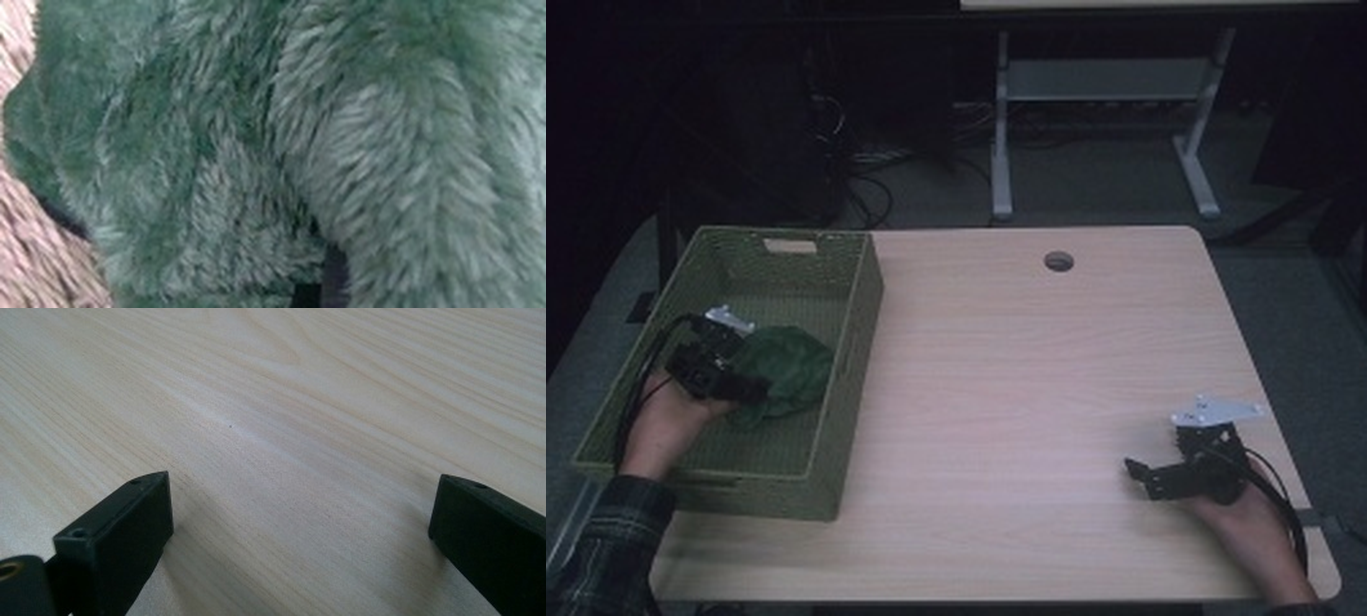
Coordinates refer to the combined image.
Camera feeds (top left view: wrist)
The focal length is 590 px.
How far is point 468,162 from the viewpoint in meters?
0.073

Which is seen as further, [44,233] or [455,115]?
[44,233]

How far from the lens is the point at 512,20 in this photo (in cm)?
7.9

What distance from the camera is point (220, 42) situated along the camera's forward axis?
93mm

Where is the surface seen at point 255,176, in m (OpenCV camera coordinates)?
(-0.002, 0.004, 0.094)

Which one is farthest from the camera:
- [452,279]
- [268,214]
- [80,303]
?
[80,303]

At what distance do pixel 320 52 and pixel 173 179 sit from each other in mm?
31

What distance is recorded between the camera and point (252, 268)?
9.7cm

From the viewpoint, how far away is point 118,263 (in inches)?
4.03

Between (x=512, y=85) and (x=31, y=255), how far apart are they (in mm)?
143

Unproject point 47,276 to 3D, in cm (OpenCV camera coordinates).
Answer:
(-6.1, 3.4, 17.1)

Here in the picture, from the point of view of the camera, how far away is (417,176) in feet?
0.242

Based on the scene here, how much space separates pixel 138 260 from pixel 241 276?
0.017 meters

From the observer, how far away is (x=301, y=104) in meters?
0.086

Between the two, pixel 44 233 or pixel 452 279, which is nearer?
pixel 452 279

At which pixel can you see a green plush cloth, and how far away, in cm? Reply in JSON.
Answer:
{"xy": [414, 136], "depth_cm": 7.5}

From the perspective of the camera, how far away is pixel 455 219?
7.1 cm

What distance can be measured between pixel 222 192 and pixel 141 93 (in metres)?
0.020
